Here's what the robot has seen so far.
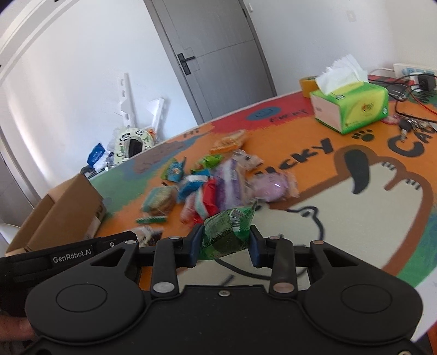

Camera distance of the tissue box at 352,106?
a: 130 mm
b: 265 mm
b
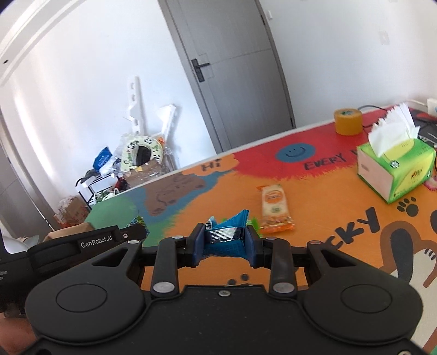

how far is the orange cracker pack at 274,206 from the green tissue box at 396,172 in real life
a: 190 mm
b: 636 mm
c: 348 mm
a
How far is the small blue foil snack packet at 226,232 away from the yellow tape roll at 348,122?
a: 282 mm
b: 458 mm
b
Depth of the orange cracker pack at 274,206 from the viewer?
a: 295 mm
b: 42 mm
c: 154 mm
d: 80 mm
a
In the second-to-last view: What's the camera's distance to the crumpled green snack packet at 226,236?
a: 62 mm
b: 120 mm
b
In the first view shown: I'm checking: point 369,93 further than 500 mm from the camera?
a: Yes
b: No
b
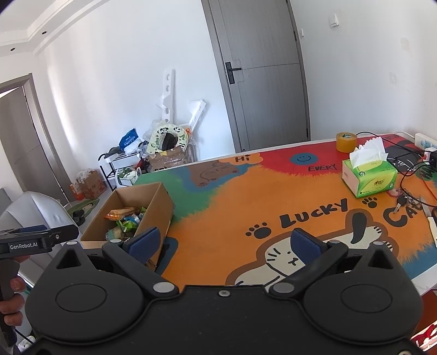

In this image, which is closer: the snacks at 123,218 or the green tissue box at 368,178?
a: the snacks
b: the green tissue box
b
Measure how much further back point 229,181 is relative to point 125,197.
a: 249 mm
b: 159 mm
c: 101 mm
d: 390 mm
c
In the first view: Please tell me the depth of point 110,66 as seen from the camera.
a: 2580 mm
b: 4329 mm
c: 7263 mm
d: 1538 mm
d
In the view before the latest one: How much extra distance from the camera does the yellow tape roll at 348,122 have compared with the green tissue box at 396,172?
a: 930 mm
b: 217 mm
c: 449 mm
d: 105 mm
b
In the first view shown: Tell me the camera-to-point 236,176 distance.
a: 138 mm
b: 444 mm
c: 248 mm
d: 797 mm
c
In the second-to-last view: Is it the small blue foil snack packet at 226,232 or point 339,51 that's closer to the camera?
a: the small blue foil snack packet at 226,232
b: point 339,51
a
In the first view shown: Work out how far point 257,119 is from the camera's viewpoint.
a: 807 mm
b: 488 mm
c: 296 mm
b
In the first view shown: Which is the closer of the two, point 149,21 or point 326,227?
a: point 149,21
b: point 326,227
b
